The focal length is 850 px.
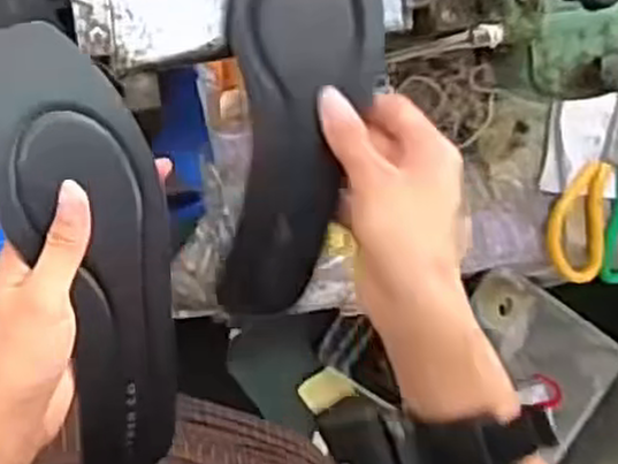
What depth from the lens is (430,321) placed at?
0.434 metres

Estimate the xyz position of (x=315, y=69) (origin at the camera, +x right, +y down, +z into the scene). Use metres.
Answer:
(-0.001, -0.087, 0.474)

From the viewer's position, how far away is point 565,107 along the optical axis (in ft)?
2.578

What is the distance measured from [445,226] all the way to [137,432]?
0.185m

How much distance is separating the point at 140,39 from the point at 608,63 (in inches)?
9.89

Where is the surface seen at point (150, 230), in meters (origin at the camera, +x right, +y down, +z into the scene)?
(-0.080, 0.000, 0.413)

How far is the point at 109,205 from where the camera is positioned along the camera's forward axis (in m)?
0.399

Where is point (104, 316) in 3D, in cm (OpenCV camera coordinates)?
(-10.1, 4.1, 40.4)

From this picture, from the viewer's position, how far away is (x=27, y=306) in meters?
0.356

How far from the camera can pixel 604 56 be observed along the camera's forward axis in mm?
516

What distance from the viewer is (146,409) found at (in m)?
0.435

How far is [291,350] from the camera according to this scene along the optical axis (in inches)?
51.10

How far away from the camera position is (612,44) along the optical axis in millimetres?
536

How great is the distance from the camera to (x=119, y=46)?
45.4cm
